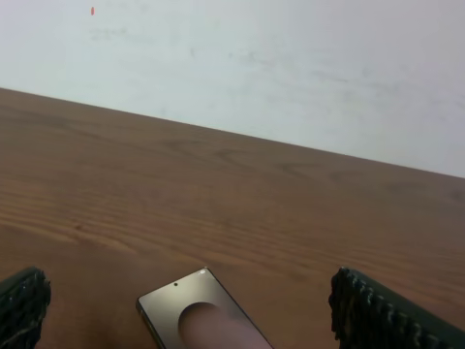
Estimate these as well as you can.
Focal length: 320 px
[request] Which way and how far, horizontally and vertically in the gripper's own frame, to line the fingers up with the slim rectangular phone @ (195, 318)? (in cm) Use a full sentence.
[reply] In the end effector's frame, pointing the fingers straight at the slim rectangular phone @ (195, 318) calls for a shift of 0.3 cm right and 14.7 cm down.
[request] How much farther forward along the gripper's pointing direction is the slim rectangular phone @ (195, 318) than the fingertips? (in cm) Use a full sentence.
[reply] The approach-axis offset between the TCP and the slim rectangular phone @ (195, 318) is 10.9 cm.
